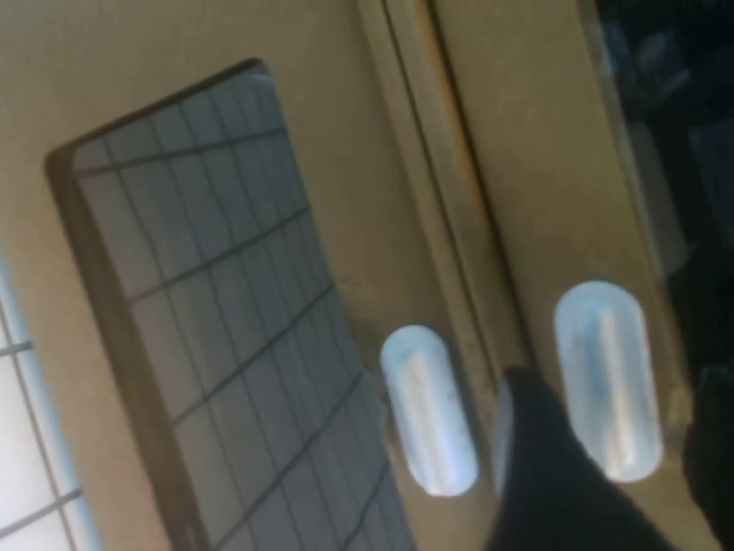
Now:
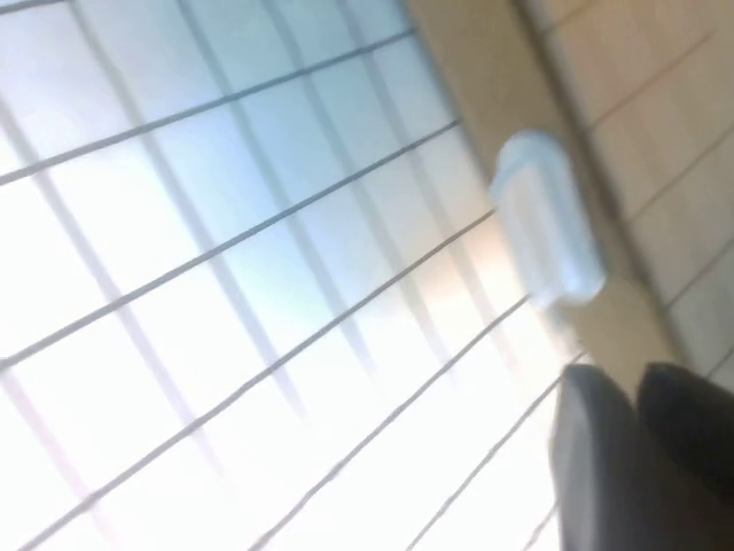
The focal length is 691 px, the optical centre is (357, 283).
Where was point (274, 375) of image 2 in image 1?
out of view
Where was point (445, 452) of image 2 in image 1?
out of view
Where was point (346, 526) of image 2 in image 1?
out of view
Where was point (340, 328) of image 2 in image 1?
out of view
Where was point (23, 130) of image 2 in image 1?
out of view
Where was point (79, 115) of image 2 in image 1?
out of view
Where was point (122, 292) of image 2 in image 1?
out of view
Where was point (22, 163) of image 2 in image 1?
out of view
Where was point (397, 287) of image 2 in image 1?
out of view
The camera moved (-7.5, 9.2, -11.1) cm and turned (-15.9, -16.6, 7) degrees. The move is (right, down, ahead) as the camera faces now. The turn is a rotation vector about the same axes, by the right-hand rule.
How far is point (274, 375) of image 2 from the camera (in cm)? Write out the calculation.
Match in image 1: out of view, so can't triangulate
Depth ≈ 27.1 cm
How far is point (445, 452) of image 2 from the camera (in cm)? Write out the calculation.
Match in image 1: out of view, so can't triangulate
Depth ≈ 31.9 cm
